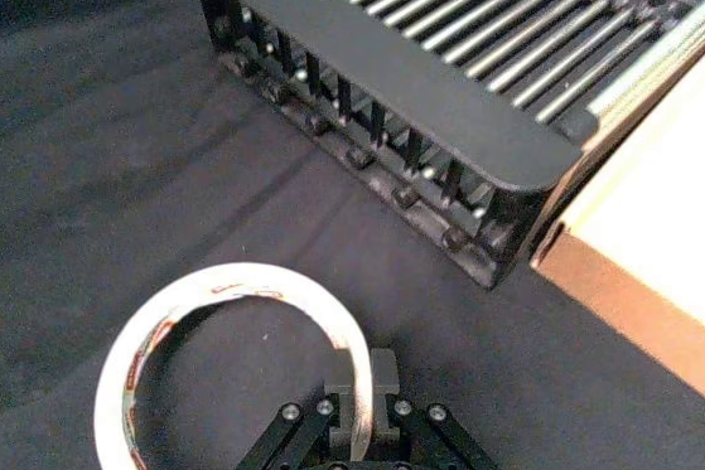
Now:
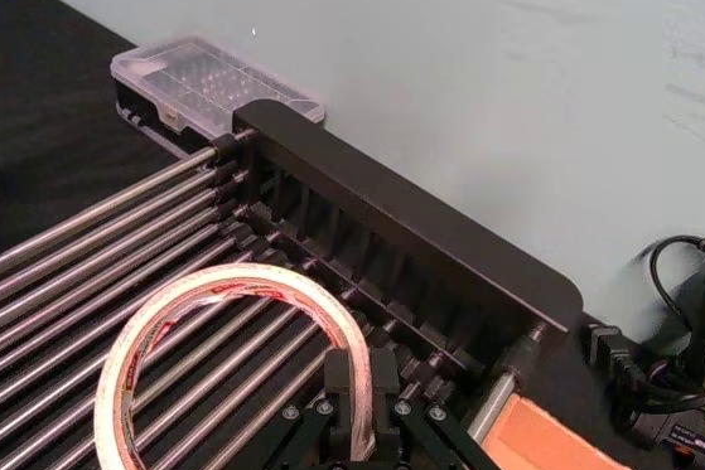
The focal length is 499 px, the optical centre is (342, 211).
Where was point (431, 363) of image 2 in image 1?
[666, 7]
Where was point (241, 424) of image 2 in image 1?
[502, 42]
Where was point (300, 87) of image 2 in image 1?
out of view
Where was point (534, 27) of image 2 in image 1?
out of view
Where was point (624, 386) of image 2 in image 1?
out of view
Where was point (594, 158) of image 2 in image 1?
out of view
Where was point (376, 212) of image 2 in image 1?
out of view
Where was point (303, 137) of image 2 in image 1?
out of view
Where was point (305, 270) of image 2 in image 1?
out of view
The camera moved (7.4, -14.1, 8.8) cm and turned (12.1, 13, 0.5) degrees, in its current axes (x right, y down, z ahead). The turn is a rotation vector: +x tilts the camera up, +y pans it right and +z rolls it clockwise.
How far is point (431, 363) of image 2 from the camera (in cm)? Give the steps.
Match in image 1: (666, 7)
Lens distortion: small
Corrected for the turn = (666, 7) rotated by (-12.1, -13, -0.5) degrees = (510, 135)
Parallax in y = 135 - 363 = -228 px
Pixels from centre = 135 - 211 = -76 px
Depth = (focal length · move down - pixels from centre · move ahead) / parallax = (499 · (-14.1) - (-76) · 8.8) / (-228) = (-7035.9 - (-668.8)) / (-228) = -6367.1 / (-228) = 27.9 cm
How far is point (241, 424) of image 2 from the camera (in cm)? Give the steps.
Match in image 1: (502, 42)
Lens distortion: small
Corrected for the turn = (502, 42) rotated by (-12.1, -13, -0.5) degrees = (378, 157)
Parallax in y = 157 - 424 = -267 px
Pixels from centre = 157 - 211 = -54 px
Depth = (focal length · move down - pixels from centre · move ahead) / parallax = (499 · (-14.1) - (-54) · 8.8) / (-267) = (-7035.9 - (-475.2)) / (-267) = -6560.7 / (-267) = 24.6 cm
